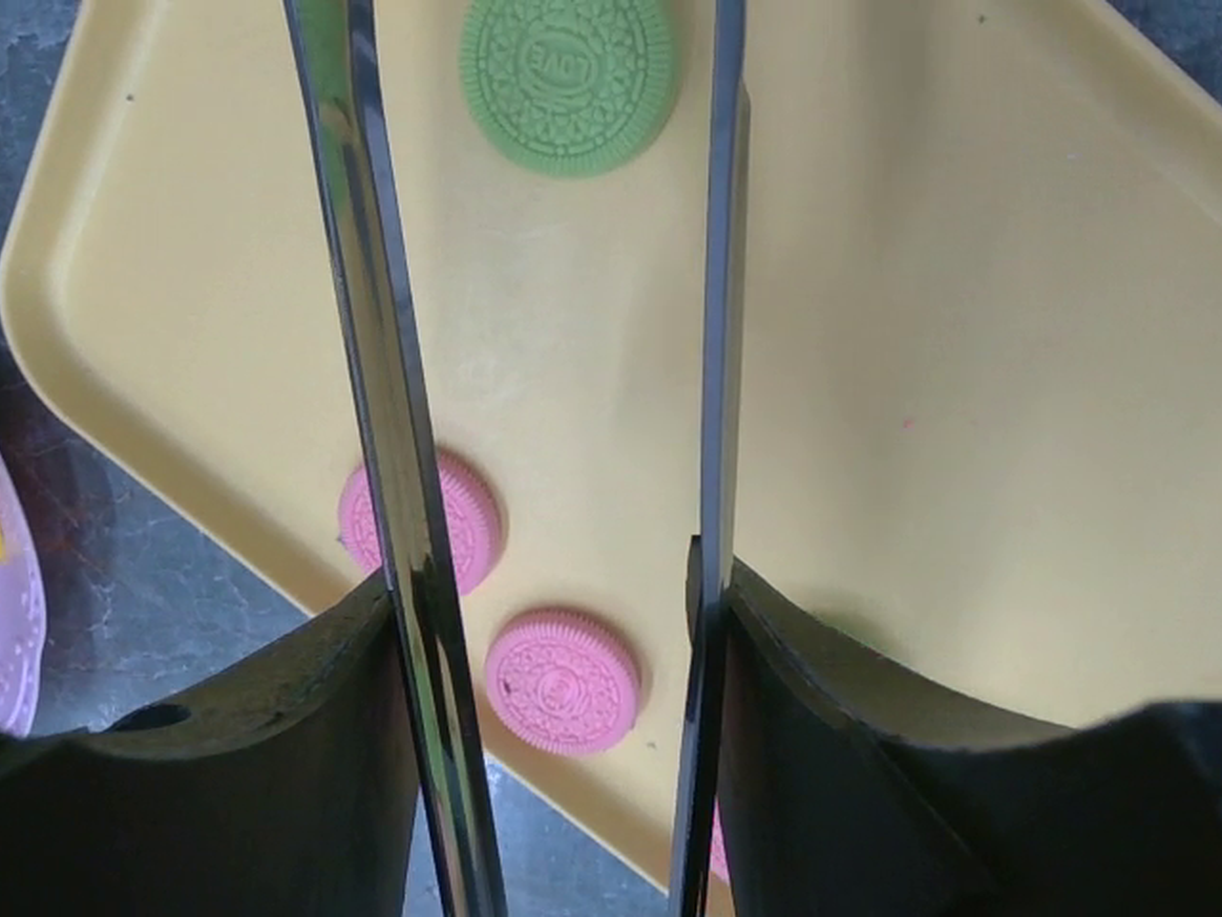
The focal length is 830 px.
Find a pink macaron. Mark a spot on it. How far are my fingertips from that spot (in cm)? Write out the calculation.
Where the fingertips would meet: at (563, 558), depth: about 14.9 cm
Pink macaron: at (564, 677), depth: about 22.5 cm
Ahead = object depth - fingertip depth = 22.5 - 14.9 = 7.6 cm
Right of the fingertips: about -0.1 cm
Down from the fingertips: about 4.1 cm
Straight-line distance = sqrt(ahead^2 + right^2 + down^2) = sqrt(7.6^2 + (-0.1)^2 + 4.1^2) = 8.6 cm
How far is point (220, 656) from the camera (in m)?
0.273
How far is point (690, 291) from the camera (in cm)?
18.1
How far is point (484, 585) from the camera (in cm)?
22.7
